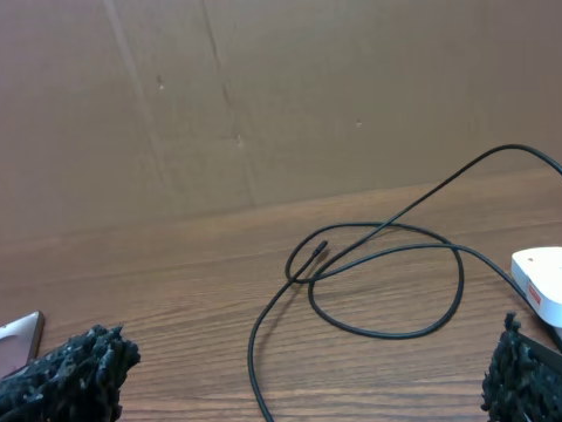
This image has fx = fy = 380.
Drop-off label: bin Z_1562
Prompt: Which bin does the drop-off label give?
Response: The drop-off label gives bin Z_1562.

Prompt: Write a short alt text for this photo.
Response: A black cable lies loosely coiled on a wooden surface in front of a plain brown panel.

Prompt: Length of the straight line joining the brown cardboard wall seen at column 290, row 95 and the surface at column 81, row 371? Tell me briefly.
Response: Just about 54.7 cm.

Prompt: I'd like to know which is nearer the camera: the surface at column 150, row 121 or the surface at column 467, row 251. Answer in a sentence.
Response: The surface at column 467, row 251 sits closer.

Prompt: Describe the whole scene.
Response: A thin black cable curls across a brown wood-grain surface, with a plain tan-brown panel standing behind it. A white object with a small orange-red mark sits at the right edge, and a silvery flat object is partly visible at the left edge. Dark, rough-textured gripper fingers show in the lower corners.

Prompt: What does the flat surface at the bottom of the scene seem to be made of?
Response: It seems to be made of wood or a wood-grain laminate.

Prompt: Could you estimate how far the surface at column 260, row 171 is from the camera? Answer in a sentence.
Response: I'd estimate 64.2 cm.

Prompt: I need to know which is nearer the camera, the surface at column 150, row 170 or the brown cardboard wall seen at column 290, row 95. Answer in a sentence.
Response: The brown cardboard wall seen at column 290, row 95 is closer to the camera.

